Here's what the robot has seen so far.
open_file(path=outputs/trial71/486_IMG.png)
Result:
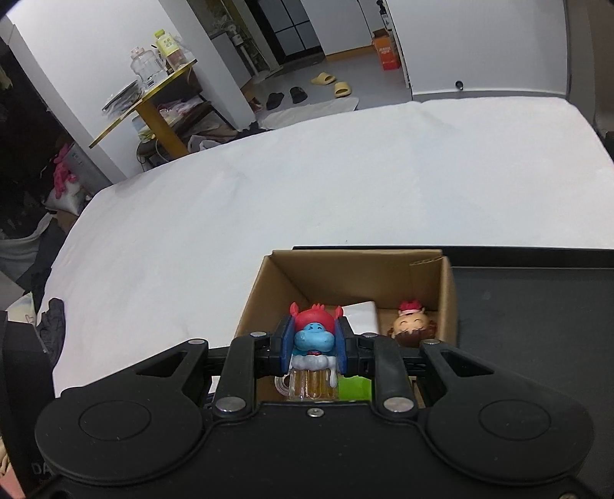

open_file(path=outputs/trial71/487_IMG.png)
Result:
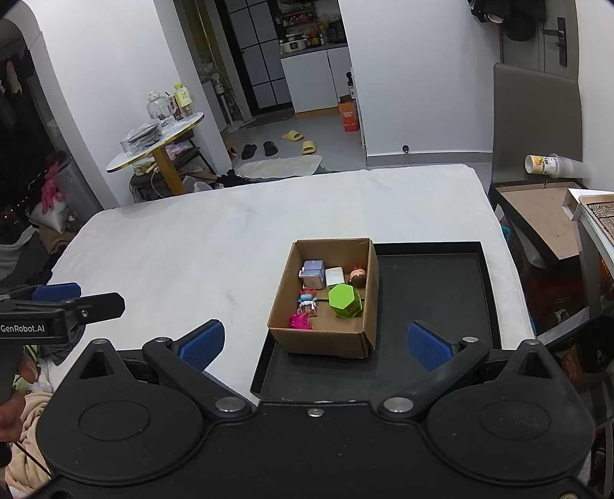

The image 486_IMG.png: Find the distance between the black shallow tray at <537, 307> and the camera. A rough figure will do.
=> About 20 centimetres.
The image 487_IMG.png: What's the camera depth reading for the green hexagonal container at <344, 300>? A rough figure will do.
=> I'd say 45 centimetres.
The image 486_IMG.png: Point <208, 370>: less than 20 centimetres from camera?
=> yes
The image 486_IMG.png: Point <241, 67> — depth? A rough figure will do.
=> I'd estimate 228 centimetres.
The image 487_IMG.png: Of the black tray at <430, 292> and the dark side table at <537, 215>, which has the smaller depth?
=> The black tray.
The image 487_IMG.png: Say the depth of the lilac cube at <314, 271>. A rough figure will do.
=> Maybe 51 centimetres.
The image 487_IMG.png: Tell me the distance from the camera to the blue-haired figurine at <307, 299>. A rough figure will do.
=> 50 centimetres or so.
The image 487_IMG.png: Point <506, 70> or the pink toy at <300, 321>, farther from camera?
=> Probably point <506, 70>.
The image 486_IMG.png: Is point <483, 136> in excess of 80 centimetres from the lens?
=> no
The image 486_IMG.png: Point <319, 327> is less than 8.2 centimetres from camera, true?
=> no
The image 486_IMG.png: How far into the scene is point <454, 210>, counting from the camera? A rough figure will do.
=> Estimated at 30 centimetres.
